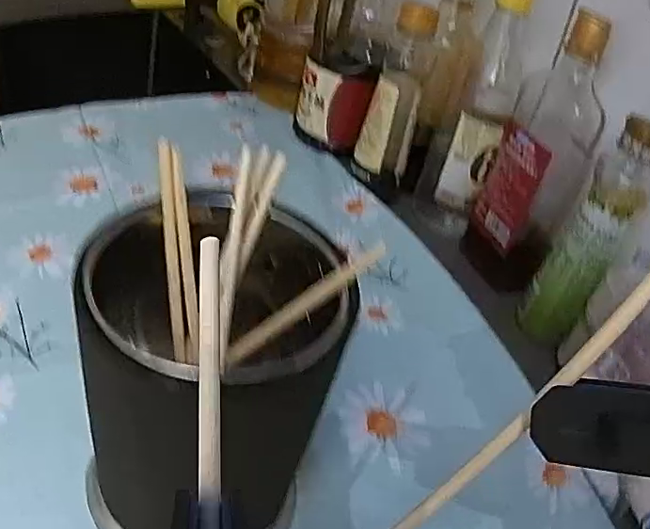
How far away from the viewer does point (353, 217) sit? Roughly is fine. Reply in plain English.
It's 0.55 meters away.

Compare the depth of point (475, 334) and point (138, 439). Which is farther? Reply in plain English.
I think point (475, 334).

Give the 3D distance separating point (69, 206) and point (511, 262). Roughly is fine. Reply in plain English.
Estimated: 0.40 meters.

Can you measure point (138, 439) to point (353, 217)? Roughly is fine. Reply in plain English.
That's roughly 0.38 meters.

